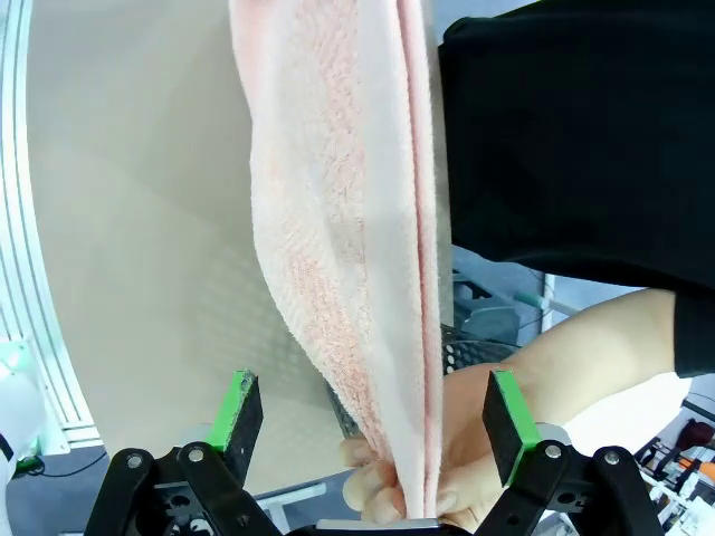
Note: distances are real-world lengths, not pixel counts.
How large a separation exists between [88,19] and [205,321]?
1.481 feet

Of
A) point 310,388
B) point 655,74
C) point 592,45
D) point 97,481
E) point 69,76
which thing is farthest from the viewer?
point 97,481

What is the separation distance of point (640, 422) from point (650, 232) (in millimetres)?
1172

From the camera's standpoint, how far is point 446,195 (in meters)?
0.616

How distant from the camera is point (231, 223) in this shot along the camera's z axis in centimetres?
50.6

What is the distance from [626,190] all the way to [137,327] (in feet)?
2.029

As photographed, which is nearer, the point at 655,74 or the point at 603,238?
the point at 655,74

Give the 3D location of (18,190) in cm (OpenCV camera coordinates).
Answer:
(-56.2, -14.0, 48.5)

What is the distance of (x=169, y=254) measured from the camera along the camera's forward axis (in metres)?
0.483

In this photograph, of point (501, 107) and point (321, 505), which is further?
point (321, 505)

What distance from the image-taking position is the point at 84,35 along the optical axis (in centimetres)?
37.1

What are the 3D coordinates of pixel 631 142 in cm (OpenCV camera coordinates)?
(28.5, -13.9, 33.9)

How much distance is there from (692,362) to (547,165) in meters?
0.291

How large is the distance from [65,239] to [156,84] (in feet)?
0.761

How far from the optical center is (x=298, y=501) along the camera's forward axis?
1746 millimetres

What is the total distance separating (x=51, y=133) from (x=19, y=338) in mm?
385

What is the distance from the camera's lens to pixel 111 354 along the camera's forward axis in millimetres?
478

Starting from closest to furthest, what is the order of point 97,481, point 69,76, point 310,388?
point 69,76 → point 310,388 → point 97,481

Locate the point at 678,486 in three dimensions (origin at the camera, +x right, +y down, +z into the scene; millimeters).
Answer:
(2850, 1882, 2406)

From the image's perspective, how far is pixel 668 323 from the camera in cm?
34.8

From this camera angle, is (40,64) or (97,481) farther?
(97,481)

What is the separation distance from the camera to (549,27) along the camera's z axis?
385mm

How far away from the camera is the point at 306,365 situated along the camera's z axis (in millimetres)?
587
